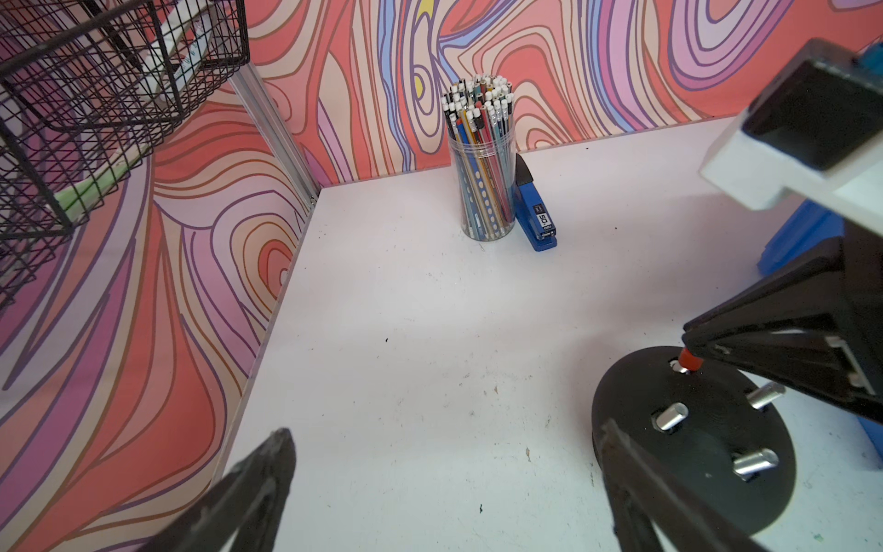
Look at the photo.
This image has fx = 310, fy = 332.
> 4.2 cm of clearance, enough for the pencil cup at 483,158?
No.
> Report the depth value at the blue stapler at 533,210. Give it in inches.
Estimated at 17.0 in.
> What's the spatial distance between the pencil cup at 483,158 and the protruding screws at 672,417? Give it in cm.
It's about 29.0 cm.
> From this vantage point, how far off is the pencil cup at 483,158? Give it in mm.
Close to 368 mm.
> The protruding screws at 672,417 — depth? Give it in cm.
Somewhere near 19.6 cm.
